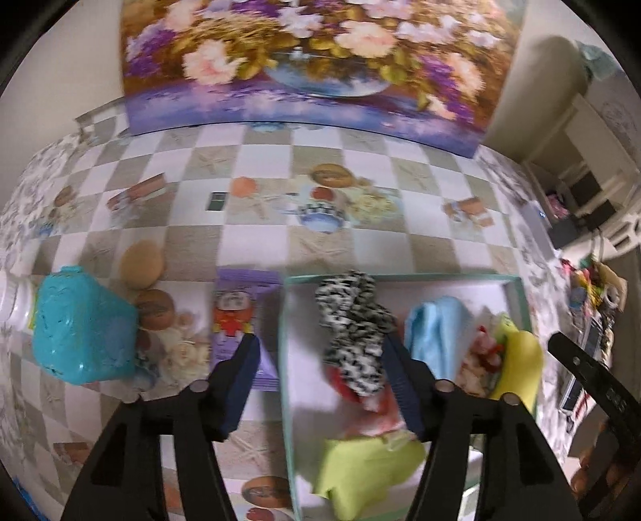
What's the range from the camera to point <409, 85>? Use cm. 25.3cm
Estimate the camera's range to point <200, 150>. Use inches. 10.4in
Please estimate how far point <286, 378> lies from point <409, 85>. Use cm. 38.9cm
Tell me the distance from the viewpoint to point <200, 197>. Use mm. 241mm
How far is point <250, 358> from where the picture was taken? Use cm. 9.7cm
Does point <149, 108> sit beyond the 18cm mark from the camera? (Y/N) Y
